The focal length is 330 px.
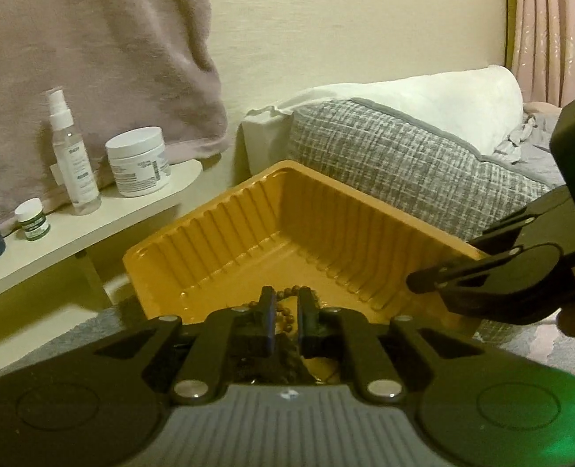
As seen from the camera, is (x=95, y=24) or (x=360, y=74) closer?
(x=95, y=24)

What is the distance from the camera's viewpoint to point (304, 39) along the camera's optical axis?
19.16 inches

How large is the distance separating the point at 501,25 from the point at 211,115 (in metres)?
2.056

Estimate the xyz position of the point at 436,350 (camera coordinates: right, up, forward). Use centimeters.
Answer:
(3.9, -3.1, 7.6)

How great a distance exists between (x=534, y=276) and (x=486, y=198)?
17.8 cm

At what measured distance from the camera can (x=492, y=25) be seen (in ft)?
4.078

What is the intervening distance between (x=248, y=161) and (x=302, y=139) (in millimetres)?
161

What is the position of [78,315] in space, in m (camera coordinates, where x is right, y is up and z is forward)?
(-0.226, -0.092, 0.298)

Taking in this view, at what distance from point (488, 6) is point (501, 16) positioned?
0.417 meters

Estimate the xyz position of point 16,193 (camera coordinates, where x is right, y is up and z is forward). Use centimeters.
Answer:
(-27.3, 3.5, 24.8)

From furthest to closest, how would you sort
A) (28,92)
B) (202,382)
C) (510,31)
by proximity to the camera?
(510,31), (28,92), (202,382)

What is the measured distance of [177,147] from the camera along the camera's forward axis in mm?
365

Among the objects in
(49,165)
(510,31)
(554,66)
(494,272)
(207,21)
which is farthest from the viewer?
(510,31)

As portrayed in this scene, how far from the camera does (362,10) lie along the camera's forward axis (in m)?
0.552

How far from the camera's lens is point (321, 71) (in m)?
0.543

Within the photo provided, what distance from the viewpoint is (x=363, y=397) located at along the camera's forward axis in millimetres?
59

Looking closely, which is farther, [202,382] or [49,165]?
[49,165]

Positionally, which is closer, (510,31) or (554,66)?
(554,66)

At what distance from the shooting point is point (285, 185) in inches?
13.84

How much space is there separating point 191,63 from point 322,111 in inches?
6.38

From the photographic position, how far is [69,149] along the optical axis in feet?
0.806

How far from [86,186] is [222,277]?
6.43 inches

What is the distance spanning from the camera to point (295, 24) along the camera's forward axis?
0.461 meters
